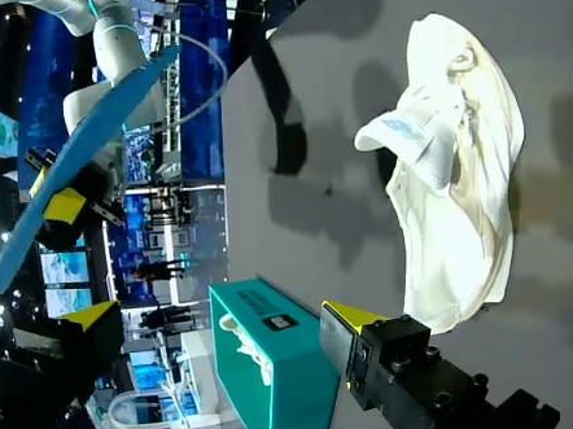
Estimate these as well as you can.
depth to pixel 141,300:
5.58 m.
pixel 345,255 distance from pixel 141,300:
6.49 m.
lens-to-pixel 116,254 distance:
5.23 m.
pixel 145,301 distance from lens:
5.62 m.
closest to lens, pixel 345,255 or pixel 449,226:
Pixel 449,226.
